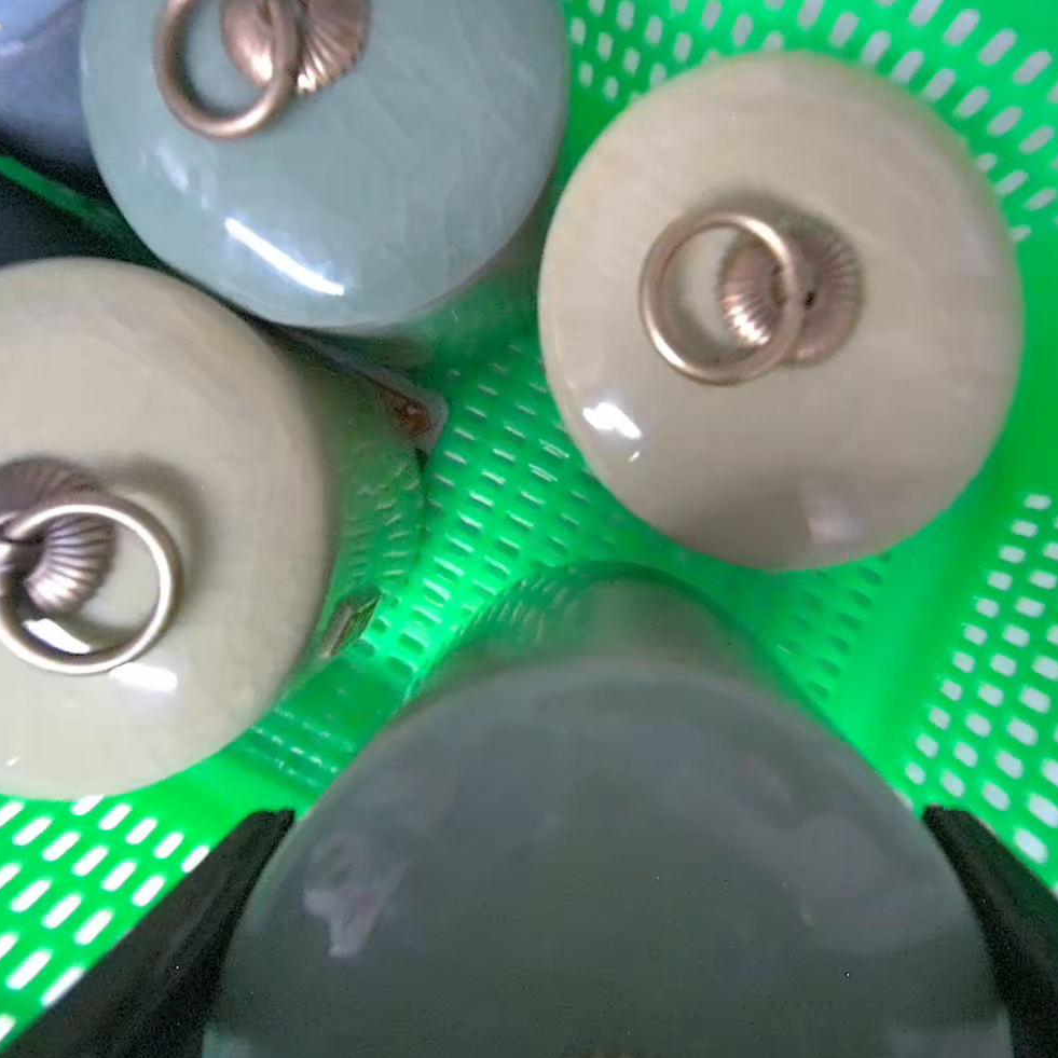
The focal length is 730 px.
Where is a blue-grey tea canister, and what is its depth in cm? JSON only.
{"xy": [335, 186], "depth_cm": 11.2}
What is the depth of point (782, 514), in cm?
11.2
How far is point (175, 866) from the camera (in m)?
0.170
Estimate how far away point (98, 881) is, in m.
0.160
